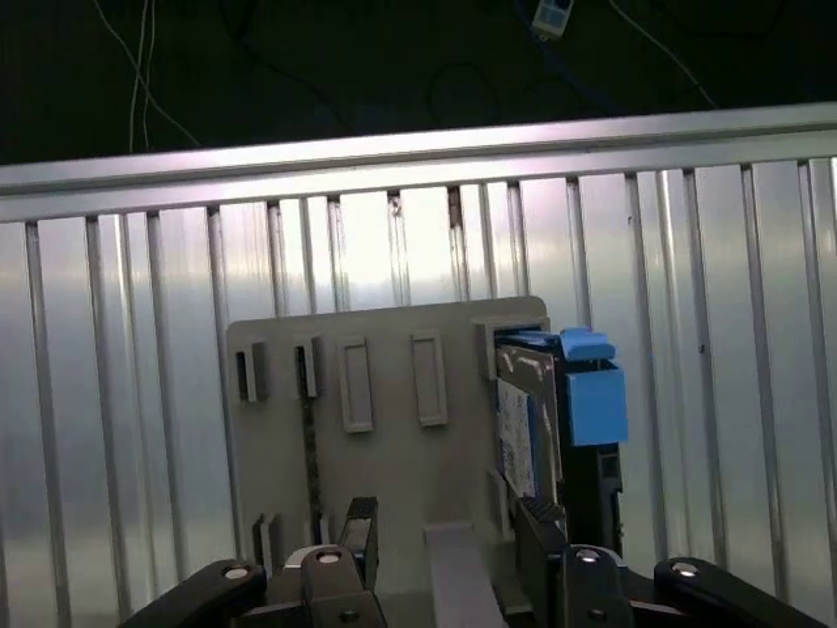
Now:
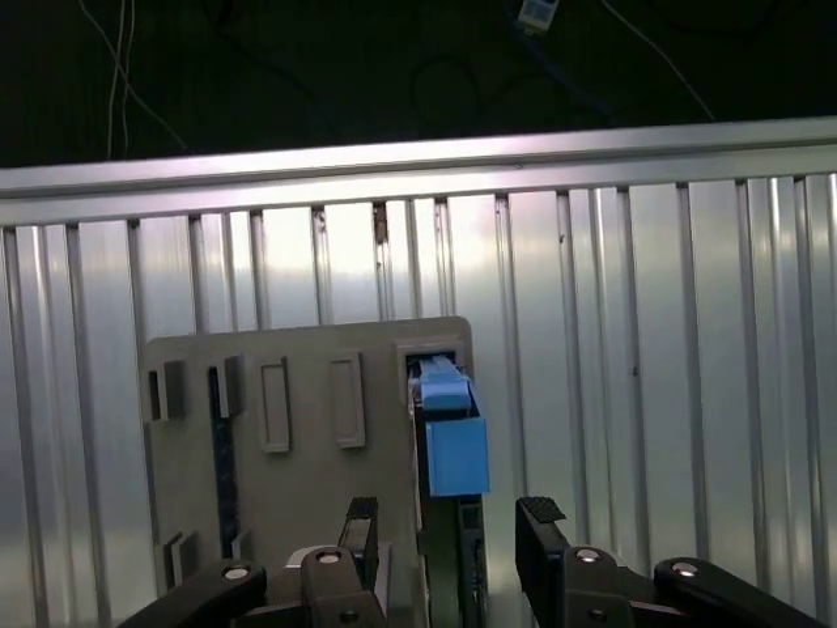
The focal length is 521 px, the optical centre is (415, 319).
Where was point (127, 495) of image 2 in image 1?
[207, 479]
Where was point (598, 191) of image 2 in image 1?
[664, 173]
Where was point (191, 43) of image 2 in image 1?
[211, 53]
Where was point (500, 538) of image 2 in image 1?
hidden
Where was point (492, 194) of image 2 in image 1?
[563, 177]
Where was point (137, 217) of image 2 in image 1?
[217, 204]
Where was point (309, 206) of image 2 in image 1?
[385, 190]
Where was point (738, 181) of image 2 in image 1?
[800, 161]
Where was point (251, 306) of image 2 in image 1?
[329, 291]
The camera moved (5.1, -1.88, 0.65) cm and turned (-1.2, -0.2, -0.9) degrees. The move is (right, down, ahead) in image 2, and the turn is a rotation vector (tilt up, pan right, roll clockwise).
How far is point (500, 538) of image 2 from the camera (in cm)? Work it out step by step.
In image 1: hidden, so can't triangulate
Depth by eye ≈ 33.7 cm
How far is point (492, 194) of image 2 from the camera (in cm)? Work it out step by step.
In image 1: (563, 177)
Lens distortion: small
Without the rotation = (563, 177) rotated by (1.2, 0.2, 0.9) degrees = (568, 167)
Disparity in x = 568 - 492 = 76 px
Pixels from centre = 568 - 415 = 153 px
Depth = (focal length · move right - pixels from centre · move ahead) / disparity = (521 · 5.1 - 153 · 0.65) / 76 = (2657.1 - 99.45) / 76 = 2557.65 / 76 = 33.7 cm
